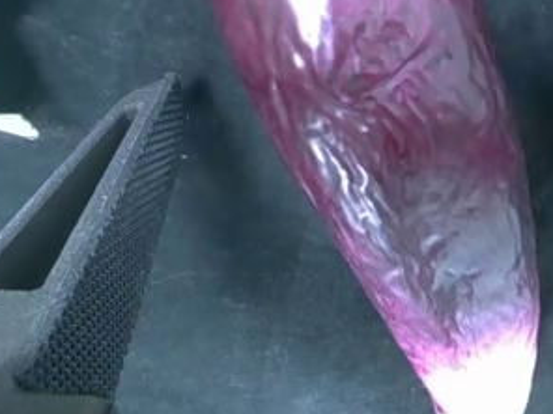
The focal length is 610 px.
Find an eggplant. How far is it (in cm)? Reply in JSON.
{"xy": [352, 25], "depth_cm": 8.6}
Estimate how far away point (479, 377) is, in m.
0.131
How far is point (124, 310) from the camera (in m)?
0.092
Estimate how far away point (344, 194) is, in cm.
10.4
